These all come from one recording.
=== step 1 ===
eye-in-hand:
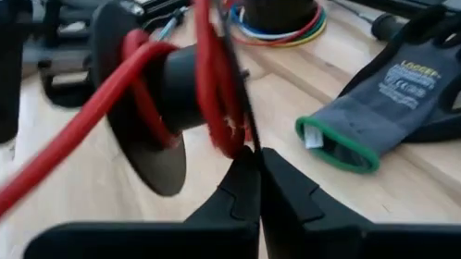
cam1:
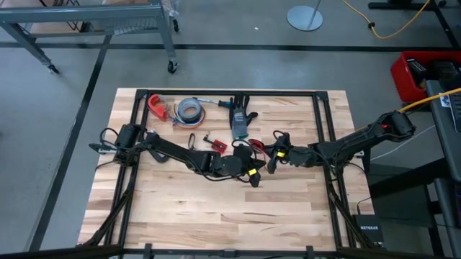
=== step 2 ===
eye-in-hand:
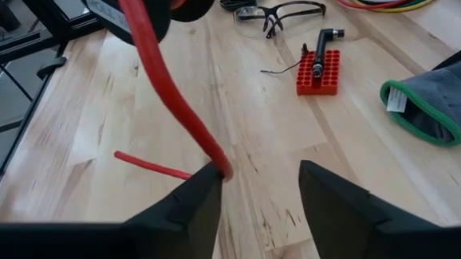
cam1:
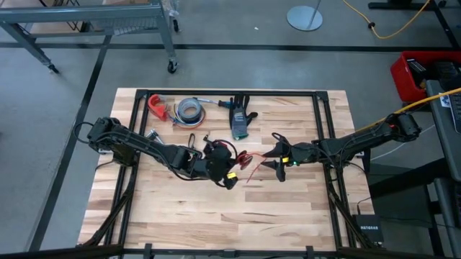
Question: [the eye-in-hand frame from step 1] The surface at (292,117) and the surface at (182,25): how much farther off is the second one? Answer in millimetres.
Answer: 225 millimetres

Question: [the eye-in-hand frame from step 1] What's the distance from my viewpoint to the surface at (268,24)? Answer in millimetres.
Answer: 423 millimetres

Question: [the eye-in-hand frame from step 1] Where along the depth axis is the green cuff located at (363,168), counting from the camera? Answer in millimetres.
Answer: 249 millimetres

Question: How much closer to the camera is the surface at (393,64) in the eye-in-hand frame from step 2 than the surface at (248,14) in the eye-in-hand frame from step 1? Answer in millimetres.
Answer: 141 millimetres

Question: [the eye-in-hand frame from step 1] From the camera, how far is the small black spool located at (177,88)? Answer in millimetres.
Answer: 108 millimetres

